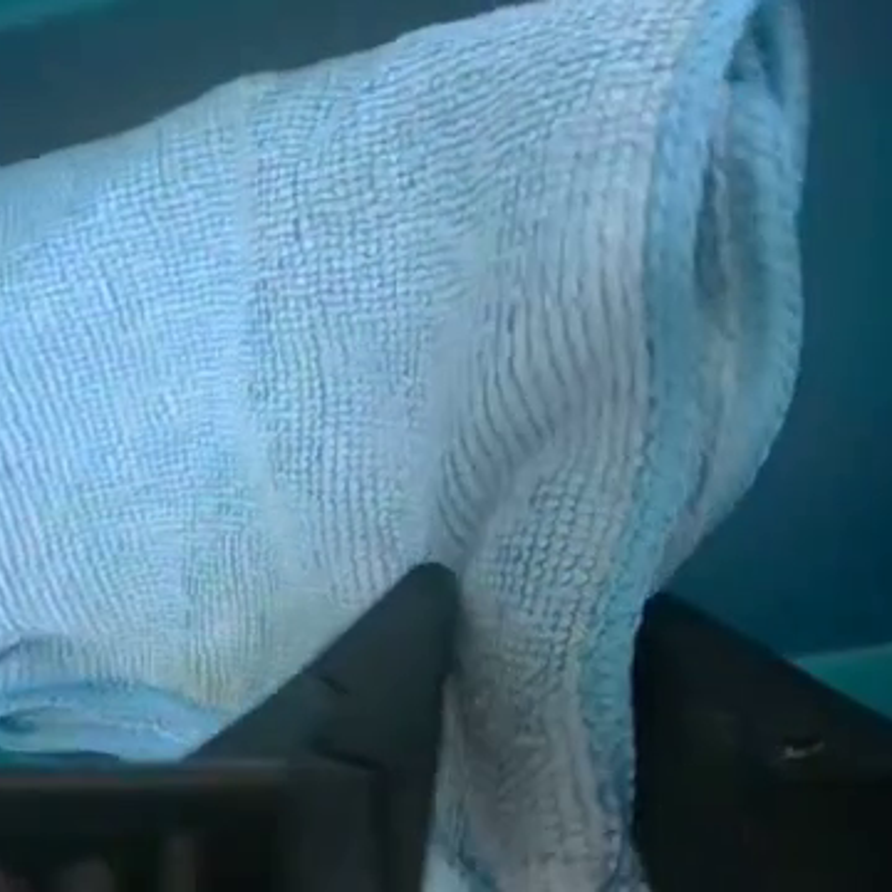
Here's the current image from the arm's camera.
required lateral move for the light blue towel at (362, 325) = left
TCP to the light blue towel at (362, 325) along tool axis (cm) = 2
